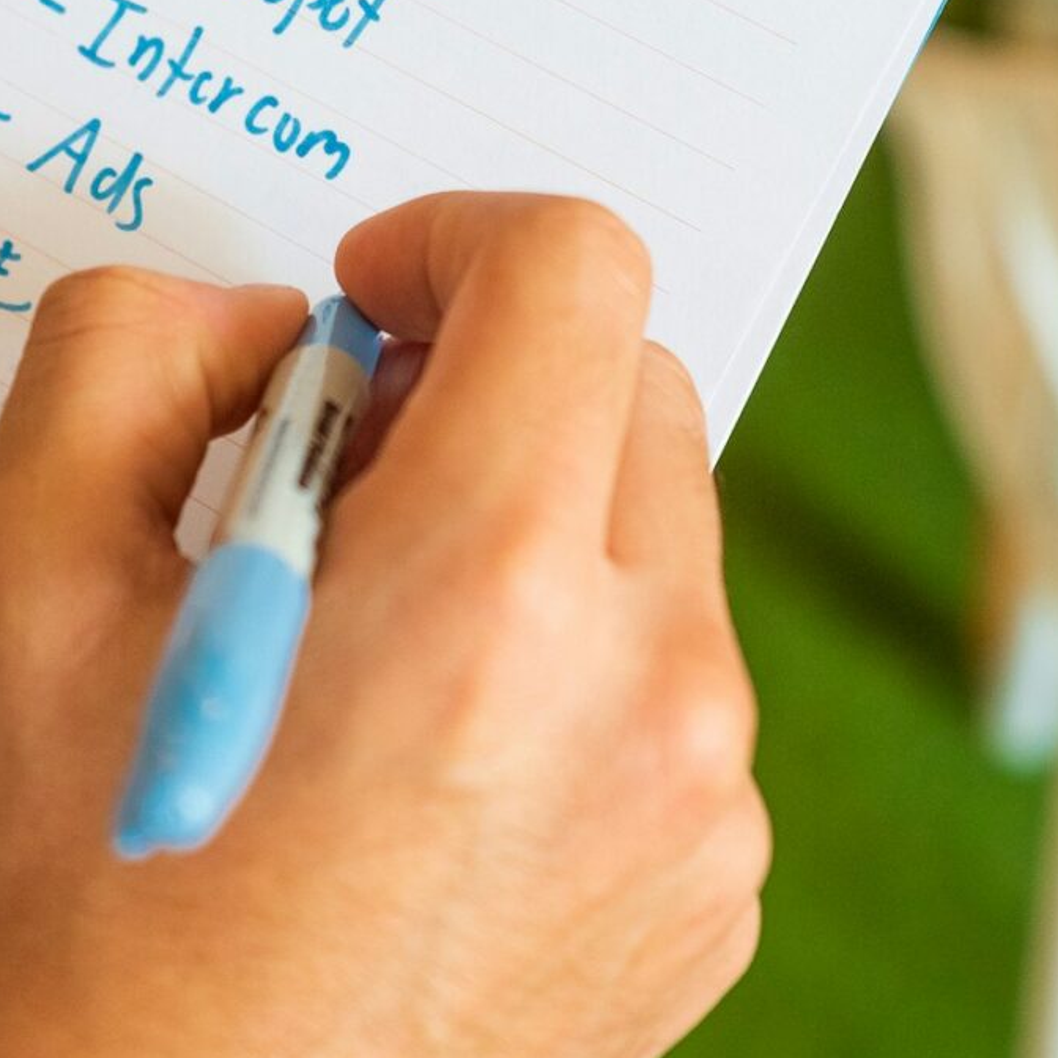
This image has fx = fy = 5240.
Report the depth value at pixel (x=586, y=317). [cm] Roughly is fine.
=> 72 cm
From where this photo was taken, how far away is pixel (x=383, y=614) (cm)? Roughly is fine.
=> 70 cm
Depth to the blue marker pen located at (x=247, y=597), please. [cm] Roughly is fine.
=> 68 cm
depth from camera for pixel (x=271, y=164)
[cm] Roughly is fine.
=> 79 cm
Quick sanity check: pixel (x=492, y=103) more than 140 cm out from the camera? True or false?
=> false
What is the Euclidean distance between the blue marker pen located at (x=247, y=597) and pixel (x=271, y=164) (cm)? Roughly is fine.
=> 11 cm
